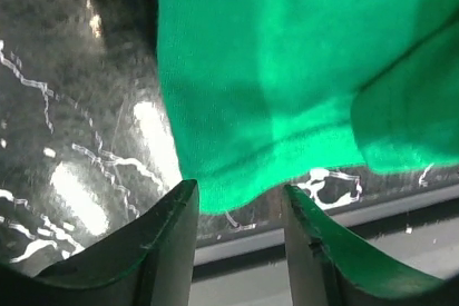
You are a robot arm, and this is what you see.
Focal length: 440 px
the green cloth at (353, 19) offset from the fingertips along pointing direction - 2.5 cm
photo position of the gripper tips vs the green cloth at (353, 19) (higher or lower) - lower
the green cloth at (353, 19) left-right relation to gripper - right
